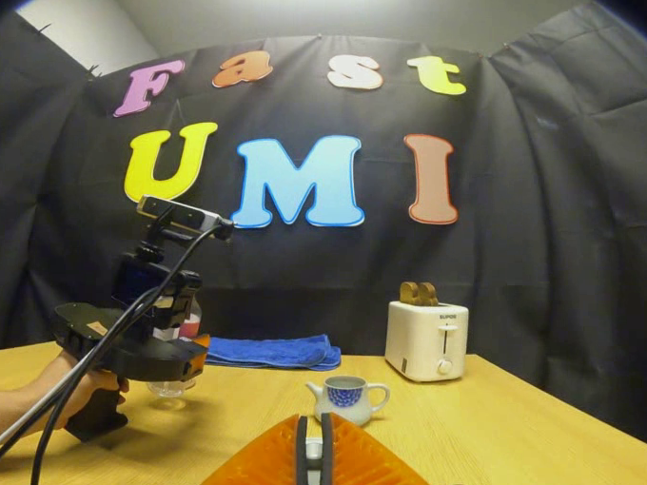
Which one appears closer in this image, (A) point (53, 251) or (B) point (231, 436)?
(B) point (231, 436)

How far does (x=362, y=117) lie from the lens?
0.865 meters

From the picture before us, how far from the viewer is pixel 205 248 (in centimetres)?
77.2

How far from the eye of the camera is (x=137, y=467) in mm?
177

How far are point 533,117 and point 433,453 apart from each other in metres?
1.106

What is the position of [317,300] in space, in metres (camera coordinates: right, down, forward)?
(-0.015, 0.167, 0.751)

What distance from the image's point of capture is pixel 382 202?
0.801 m

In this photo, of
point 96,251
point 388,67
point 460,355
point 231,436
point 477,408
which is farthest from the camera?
point 388,67

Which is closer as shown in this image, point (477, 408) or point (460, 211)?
point (477, 408)

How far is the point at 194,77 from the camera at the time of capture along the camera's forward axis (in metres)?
0.924

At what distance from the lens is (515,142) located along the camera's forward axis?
0.798 m

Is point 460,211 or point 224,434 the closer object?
point 224,434

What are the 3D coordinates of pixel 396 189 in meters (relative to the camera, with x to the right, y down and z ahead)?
(0.200, -0.169, 0.811)

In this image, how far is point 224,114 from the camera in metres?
0.870

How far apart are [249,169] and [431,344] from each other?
2.221 feet

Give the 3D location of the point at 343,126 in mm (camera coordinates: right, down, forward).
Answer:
(64, -402, 855)

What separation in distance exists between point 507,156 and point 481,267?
1.390ft

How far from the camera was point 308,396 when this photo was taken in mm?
438

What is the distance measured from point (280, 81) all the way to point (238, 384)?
102.6 centimetres

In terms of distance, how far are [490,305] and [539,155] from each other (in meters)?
0.560

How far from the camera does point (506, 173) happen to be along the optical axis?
79.7 centimetres

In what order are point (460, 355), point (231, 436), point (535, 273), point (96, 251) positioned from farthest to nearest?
point (96, 251) → point (535, 273) → point (460, 355) → point (231, 436)

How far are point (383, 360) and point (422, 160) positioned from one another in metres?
0.641
